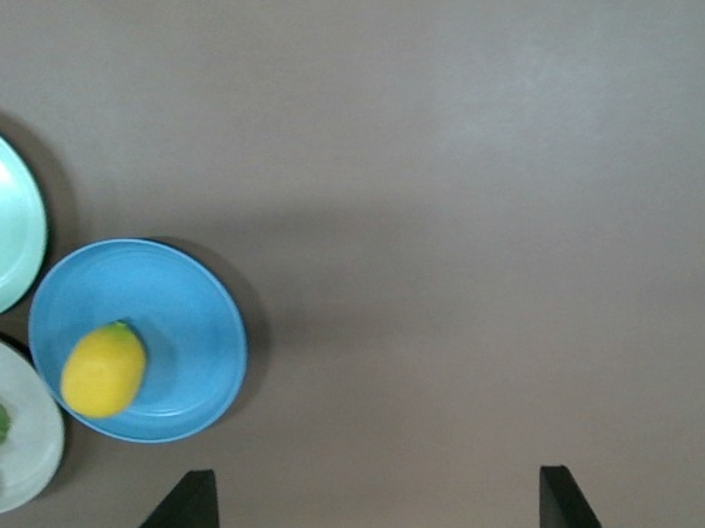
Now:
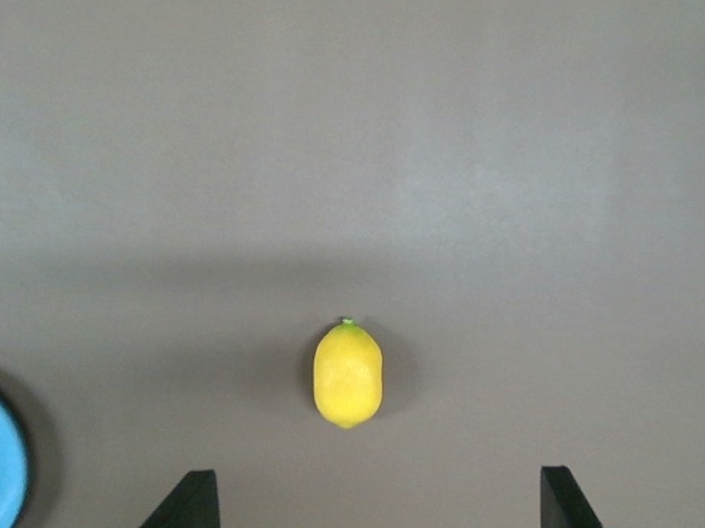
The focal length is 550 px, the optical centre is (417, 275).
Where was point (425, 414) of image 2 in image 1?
[635, 261]
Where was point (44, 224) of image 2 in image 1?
[240, 93]
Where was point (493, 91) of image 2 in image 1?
out of view
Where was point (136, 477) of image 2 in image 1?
[352, 342]
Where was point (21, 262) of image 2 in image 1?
[222, 135]
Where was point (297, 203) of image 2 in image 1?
[498, 46]
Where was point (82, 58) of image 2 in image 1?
out of view
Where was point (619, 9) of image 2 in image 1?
out of view
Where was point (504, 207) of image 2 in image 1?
out of view
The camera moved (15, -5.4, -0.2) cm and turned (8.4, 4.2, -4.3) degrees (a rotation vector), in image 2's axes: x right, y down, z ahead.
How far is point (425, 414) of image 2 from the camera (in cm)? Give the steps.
Match in image 1: (635, 261)
Lens distortion: small
Without the rotation = (635, 261) rotated by (-8.4, -4.2, 4.3) degrees = (589, 356)
Shift in x = 589 - 425 = 164 px
Pixels from centre = 589 - 417 = 172 px
Depth = (focal length × move right - pixels from centre × move ahead) / shift = (550 × 15 - 172 × (-0.2)) / 164 = (8250 - (-34.4)) / 164 = 8284.4 / 164 = 50.5 cm
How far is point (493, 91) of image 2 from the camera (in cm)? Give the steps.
Match in image 1: out of view, so can't triangulate
Depth by eye ≈ 48.9 cm
